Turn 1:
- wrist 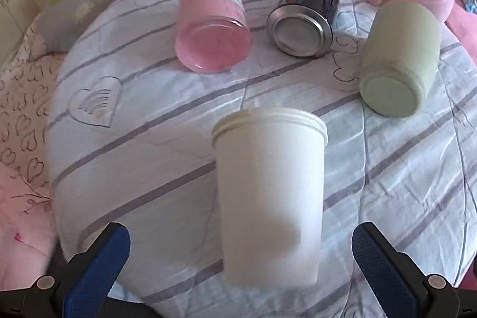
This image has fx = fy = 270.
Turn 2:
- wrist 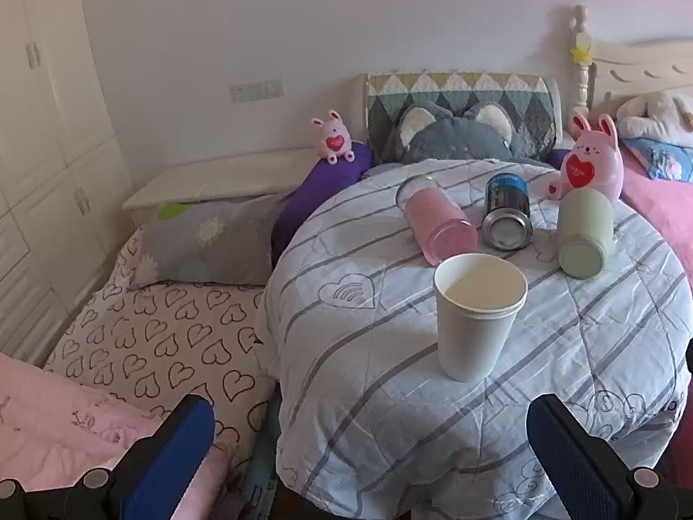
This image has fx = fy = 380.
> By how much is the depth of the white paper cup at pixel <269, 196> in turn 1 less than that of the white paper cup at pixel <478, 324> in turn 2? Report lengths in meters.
0.13 metres
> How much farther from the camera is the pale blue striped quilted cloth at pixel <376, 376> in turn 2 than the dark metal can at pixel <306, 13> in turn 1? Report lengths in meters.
0.12 metres
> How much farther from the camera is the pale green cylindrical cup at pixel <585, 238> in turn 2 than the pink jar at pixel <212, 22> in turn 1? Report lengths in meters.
0.16 metres
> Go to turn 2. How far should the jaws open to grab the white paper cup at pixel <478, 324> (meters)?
0.06 metres
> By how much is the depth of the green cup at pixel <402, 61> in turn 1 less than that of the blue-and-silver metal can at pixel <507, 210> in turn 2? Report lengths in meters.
0.25 metres
